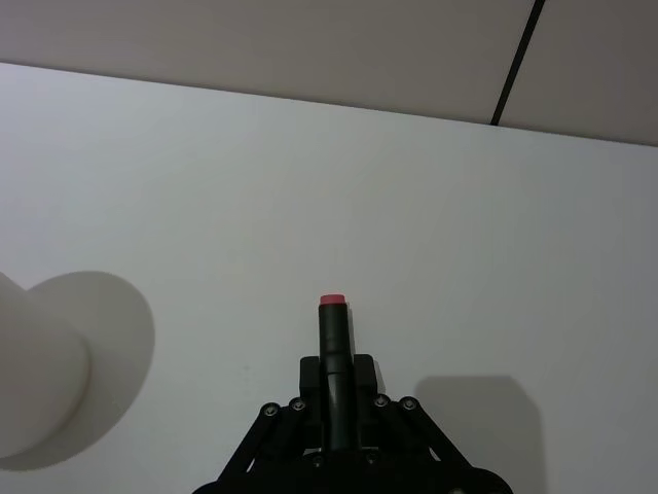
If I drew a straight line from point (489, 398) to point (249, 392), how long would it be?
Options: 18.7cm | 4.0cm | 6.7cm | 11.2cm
11.2cm

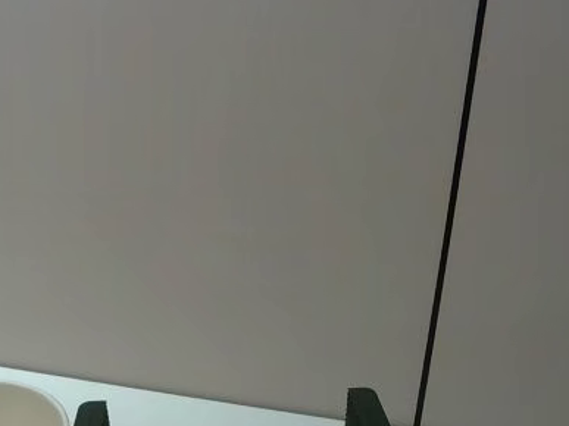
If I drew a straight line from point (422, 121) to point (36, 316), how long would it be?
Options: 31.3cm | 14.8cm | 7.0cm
31.3cm

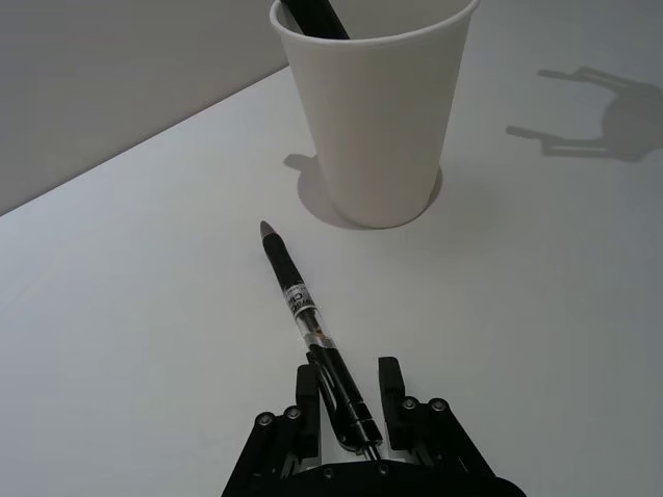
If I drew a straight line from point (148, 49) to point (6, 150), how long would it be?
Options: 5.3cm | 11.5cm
11.5cm

